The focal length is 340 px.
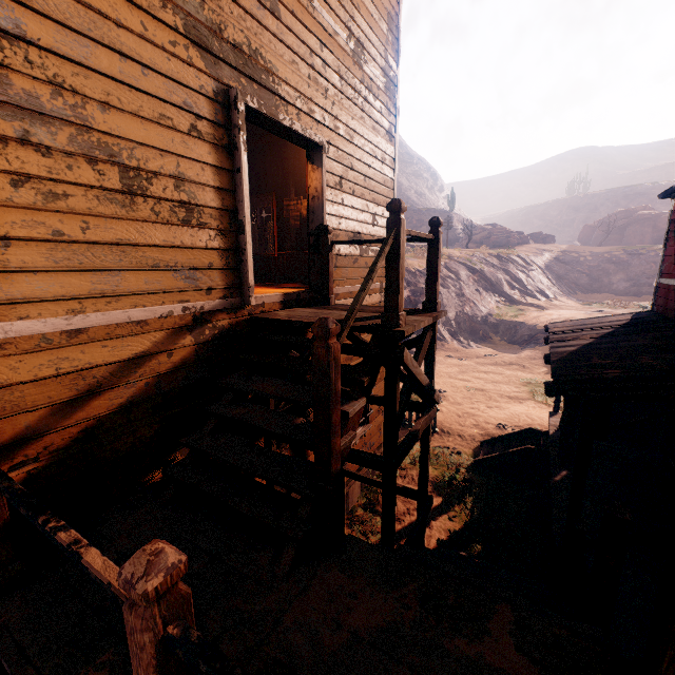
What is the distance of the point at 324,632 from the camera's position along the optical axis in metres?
1.93

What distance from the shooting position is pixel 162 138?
3.09 meters

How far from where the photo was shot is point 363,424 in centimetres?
762

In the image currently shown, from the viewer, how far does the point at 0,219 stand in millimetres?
2230

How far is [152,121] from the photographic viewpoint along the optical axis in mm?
2996

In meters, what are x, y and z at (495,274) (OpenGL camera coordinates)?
(13.73, 5.46, -29.39)

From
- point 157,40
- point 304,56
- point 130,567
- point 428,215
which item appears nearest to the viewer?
point 130,567

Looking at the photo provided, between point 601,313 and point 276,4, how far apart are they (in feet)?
91.4

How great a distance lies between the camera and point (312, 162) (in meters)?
5.12

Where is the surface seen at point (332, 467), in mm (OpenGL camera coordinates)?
(-34, -924, -2395)

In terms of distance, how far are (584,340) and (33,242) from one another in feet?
29.0

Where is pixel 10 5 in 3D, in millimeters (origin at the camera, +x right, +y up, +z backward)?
(-2109, 2136, -2174)

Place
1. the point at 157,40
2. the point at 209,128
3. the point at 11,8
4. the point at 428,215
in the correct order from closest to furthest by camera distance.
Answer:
the point at 11,8 → the point at 157,40 → the point at 209,128 → the point at 428,215

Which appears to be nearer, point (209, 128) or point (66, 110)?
point (66, 110)

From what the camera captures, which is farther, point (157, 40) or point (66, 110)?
point (157, 40)

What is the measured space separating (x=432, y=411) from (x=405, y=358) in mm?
1745

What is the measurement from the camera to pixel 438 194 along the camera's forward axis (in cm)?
7506

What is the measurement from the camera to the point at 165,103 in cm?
309

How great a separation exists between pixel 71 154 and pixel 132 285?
1033 millimetres

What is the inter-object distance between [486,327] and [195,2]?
82.5 ft

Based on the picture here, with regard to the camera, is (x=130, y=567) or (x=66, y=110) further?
(x=66, y=110)

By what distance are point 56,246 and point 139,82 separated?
159cm

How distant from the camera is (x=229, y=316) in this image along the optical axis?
3953 millimetres
